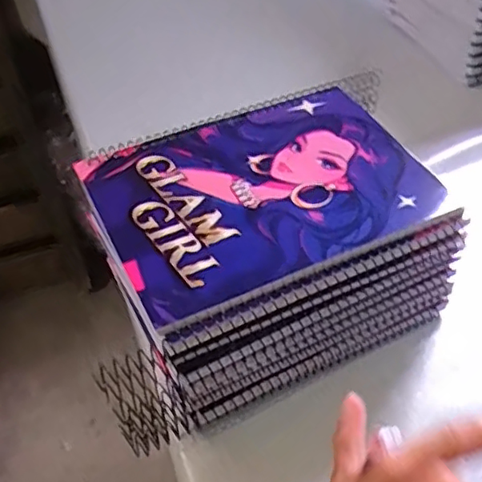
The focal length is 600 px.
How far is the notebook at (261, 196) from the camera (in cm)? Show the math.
Endpoints: (111, 255), (396, 139)
Actual size: about 19.1 cm
Apparent size = sqrt((396 - 111)^2 + (255 - 139)^2) = 308 px
Depth = focal length * actual size / apparent size = 600 * 19.1 / 308 = 37.2 cm
